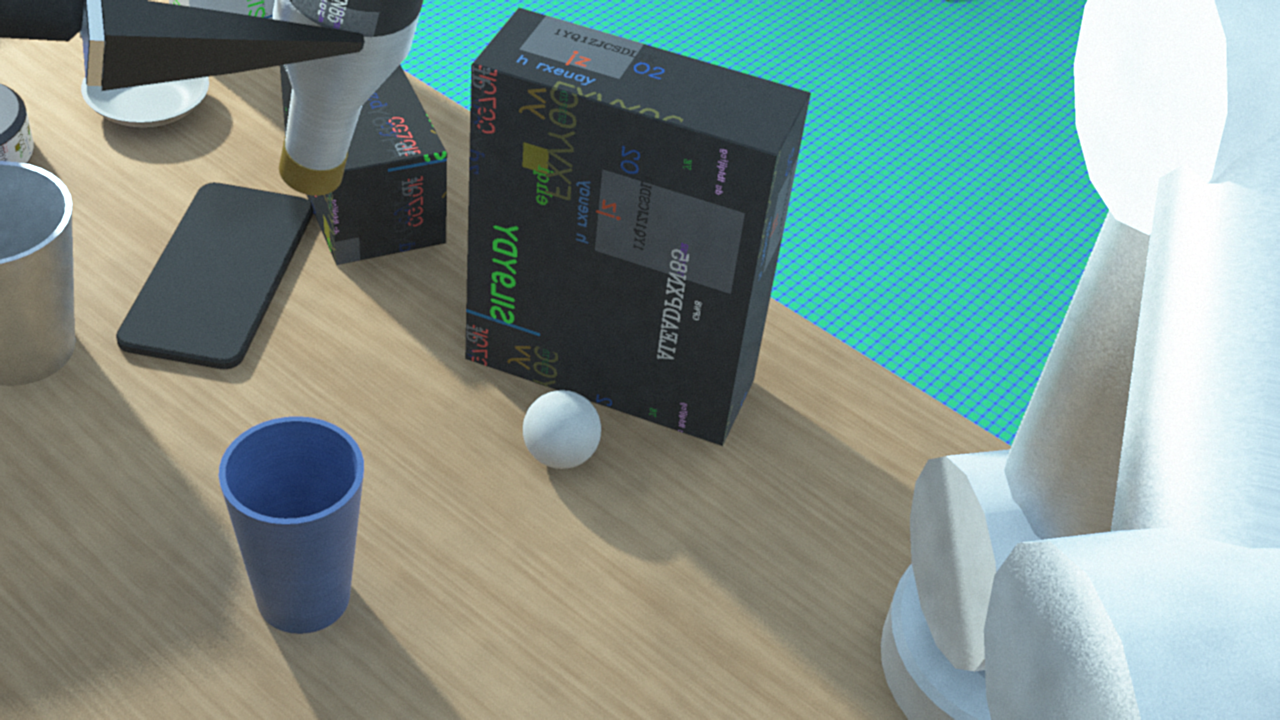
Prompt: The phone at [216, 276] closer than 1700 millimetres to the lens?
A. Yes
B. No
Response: A. Yes

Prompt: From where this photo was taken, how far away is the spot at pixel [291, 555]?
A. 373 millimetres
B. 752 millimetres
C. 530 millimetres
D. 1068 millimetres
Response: B. 752 millimetres

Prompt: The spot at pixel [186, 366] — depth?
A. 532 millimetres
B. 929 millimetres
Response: B. 929 millimetres

